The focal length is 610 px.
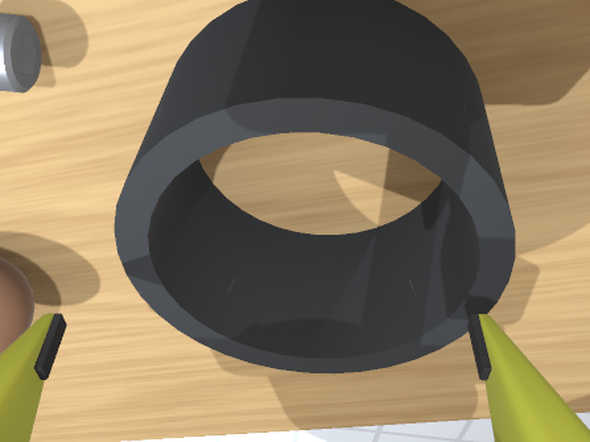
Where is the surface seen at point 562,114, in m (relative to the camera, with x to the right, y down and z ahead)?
(0.072, -0.029, 0.163)

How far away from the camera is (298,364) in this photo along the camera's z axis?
17.1 cm

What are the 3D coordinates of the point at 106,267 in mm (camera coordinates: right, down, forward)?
(-69, 17, 223)

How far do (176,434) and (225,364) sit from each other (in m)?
0.075

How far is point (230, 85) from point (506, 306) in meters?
0.147

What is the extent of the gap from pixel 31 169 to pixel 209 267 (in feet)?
0.223

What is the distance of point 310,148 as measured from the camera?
0.178 metres

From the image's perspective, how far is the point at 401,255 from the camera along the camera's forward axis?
182 mm

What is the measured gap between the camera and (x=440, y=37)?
14.5 centimetres

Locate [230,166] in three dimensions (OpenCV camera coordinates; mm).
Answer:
(-20, -16, 185)

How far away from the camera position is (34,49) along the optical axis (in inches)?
6.20

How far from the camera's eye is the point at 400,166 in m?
0.180

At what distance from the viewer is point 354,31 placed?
129mm

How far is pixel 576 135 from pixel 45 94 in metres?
0.148

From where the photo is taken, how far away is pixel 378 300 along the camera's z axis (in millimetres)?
176

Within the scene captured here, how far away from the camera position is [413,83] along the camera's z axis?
0.397 ft
